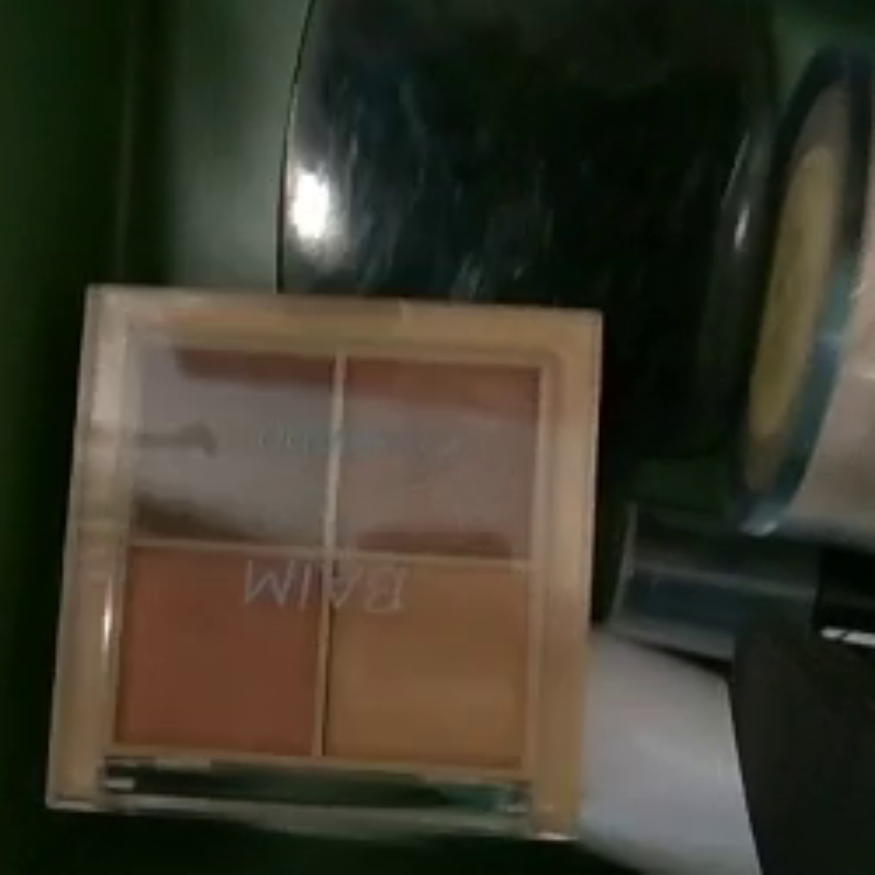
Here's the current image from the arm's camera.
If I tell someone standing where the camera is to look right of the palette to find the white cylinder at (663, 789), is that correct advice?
Yes
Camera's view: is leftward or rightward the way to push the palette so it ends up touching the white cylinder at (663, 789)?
Rightward
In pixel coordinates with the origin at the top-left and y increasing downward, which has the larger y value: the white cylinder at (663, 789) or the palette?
The white cylinder
